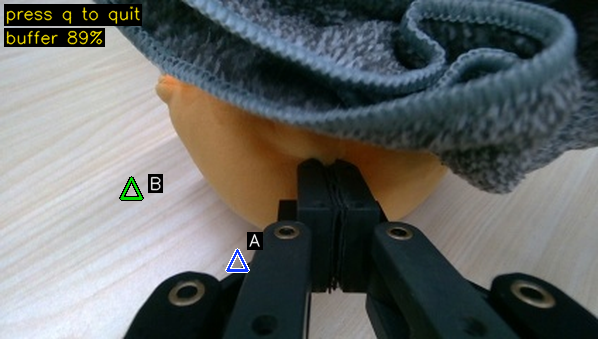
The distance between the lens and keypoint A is 16.2 cm.
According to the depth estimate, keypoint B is 18.4 cm from the camera.
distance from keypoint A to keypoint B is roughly 8.1 cm
